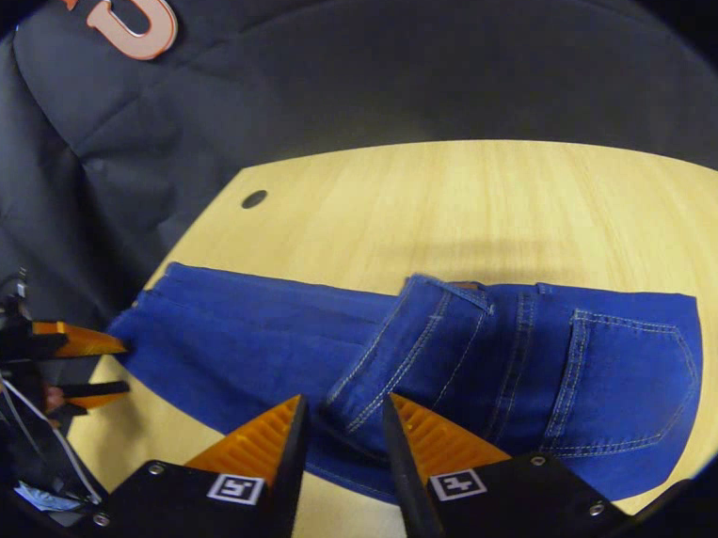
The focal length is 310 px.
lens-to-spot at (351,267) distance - 34.4 cm
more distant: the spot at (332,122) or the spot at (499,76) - The spot at (332,122)
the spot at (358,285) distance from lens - 32.3 cm
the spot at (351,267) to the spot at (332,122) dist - 32.7 cm
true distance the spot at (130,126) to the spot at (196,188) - 29.6 cm
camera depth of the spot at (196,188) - 72.8 cm
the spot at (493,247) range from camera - 29.6 cm
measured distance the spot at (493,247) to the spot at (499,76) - 28.5 cm
